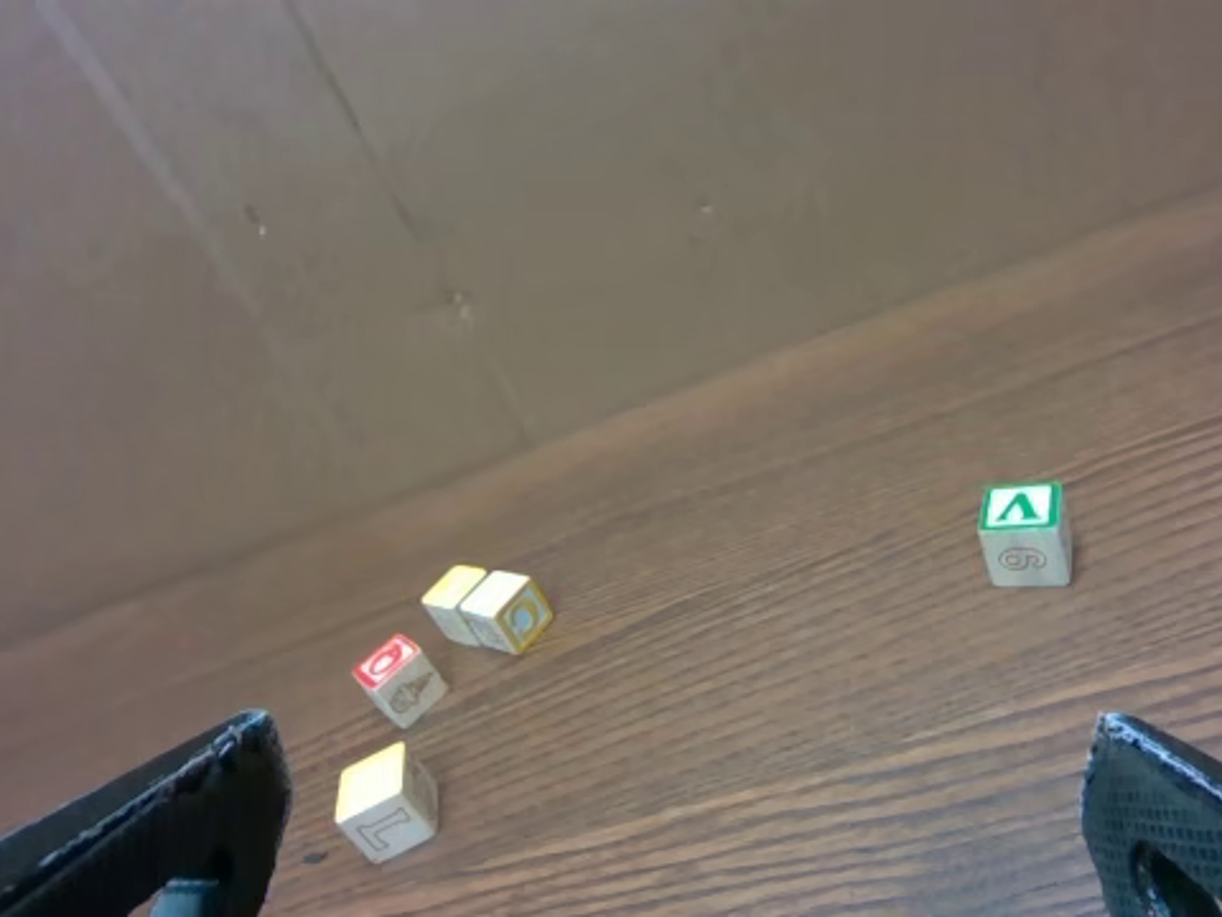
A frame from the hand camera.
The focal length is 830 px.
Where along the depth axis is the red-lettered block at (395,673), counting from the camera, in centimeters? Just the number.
41.1
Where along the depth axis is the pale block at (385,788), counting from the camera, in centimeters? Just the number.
34.0
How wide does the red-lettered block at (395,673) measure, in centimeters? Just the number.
3.9
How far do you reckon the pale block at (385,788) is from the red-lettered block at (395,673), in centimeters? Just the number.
7.9
